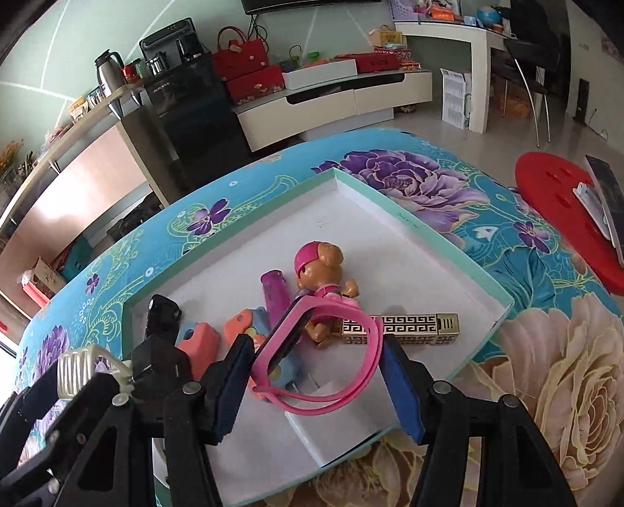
How far into the scene is pixel (257, 59), counting from the camera?
Answer:
About 1049 mm
How far into the scene is pixel (200, 119), counting from the camera?
Answer:
About 968 mm
How far into the scene is pixel (291, 357), counting from the camera?
Answer:
About 158 mm
How far into the scene is pixel (150, 342), counting from the camera?
Answer:
About 141 mm
How far into the scene is pixel (212, 207), counting from the camera?
Answer:
About 332 mm
